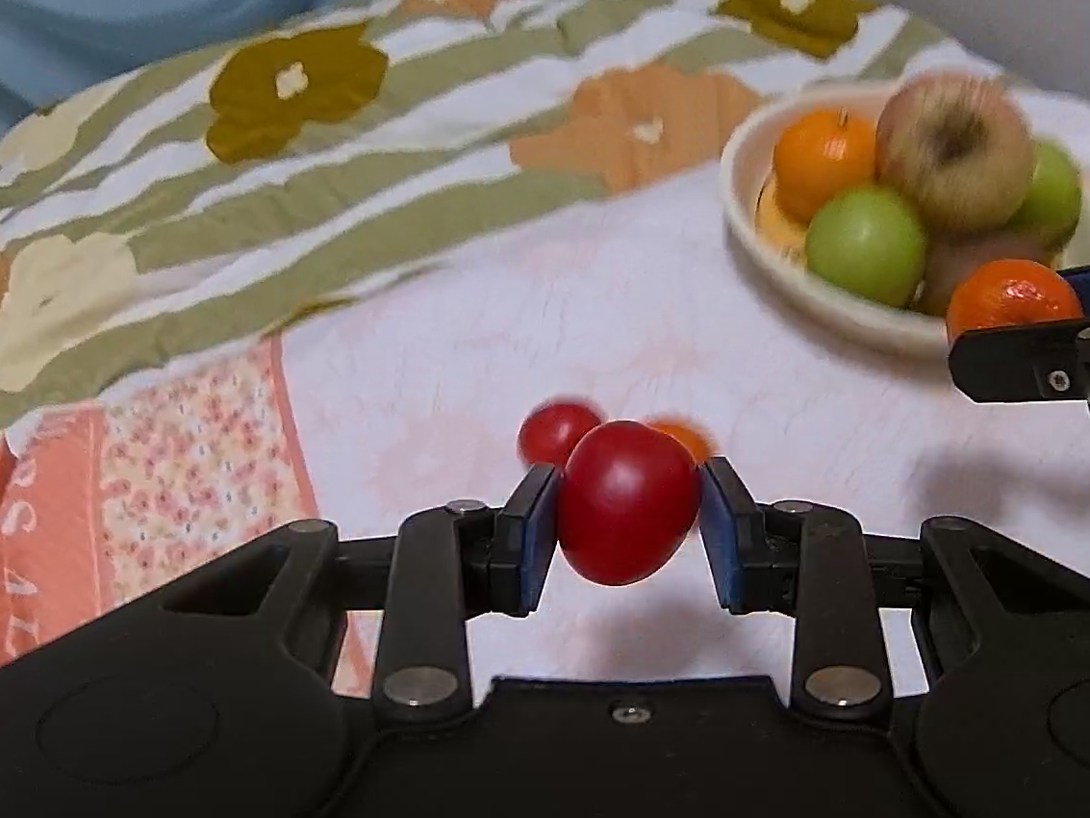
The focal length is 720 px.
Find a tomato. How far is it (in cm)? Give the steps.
Pixel: (628, 503)
Endpoints: (612, 586), (645, 424)
Span in pixels = √((645 - 612)² + (586 - 424)²) = 165 px
Physical span ≈ 3.4 cm
Distance from the camera = focal length · physical span / span in pixels = 720 · 3.4 / 165 = 14.8 cm
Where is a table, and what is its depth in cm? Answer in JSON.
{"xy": [472, 343], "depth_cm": 31.4}
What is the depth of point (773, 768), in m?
0.051
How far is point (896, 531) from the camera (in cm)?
23.9
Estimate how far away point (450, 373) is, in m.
0.303
